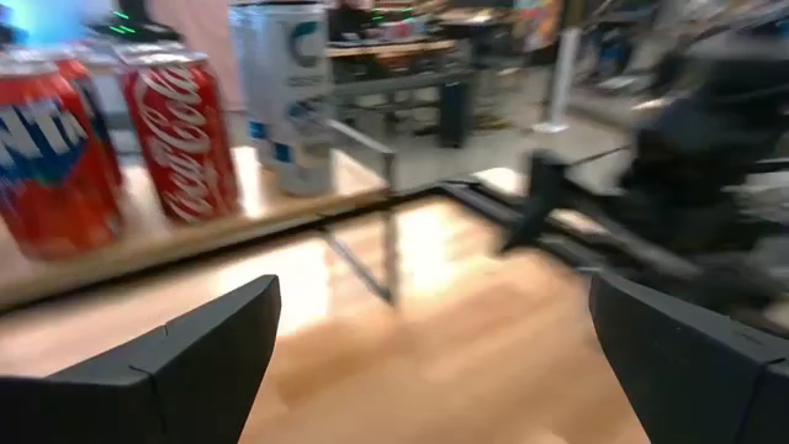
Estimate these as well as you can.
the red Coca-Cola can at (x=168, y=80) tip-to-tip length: 4.8 in.
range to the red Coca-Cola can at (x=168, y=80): 10.5 in.
